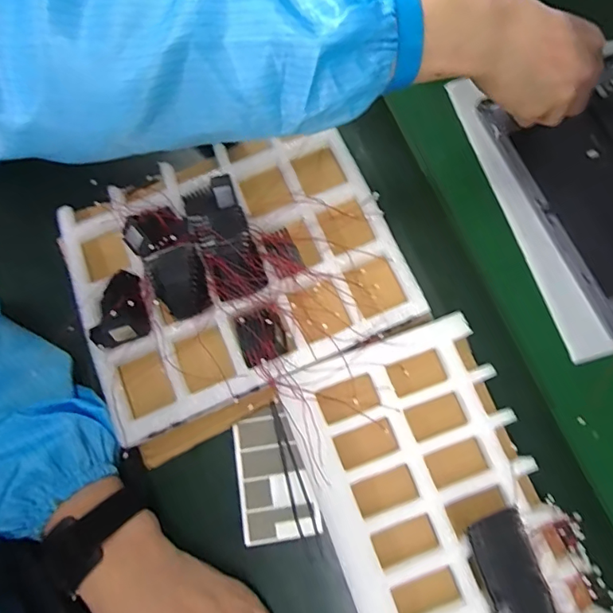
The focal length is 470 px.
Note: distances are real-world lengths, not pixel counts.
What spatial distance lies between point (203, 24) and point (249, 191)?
22.0 centimetres

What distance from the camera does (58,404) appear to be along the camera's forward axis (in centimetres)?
32.6

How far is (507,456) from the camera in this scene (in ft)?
1.112

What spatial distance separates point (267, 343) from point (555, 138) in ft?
1.107

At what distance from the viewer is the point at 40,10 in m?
0.237

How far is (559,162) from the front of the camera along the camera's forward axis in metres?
0.441

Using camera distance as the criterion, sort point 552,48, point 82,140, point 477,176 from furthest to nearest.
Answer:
point 477,176 → point 552,48 → point 82,140

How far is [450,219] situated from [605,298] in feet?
0.481

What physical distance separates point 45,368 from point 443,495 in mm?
302

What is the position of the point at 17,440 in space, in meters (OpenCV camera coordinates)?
(-0.186, 0.086, 0.304)

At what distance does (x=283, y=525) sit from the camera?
1.137ft

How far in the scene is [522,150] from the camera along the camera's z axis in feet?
1.464

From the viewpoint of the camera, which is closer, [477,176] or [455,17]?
[455,17]

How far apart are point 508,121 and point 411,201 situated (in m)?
0.123

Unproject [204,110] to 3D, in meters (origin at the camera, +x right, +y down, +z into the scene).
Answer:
(-0.061, -0.116, 0.280)

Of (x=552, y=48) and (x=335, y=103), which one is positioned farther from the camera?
(x=552, y=48)

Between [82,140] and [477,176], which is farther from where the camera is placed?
[477,176]

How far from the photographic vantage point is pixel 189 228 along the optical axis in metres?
0.375

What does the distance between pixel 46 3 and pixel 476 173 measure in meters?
0.344

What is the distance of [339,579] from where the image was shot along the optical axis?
0.339 meters

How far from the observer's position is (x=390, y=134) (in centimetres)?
42.7

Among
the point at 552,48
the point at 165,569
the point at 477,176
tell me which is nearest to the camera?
the point at 165,569

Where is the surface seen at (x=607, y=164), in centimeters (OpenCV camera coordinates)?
(27.9, -13.2, 43.8)
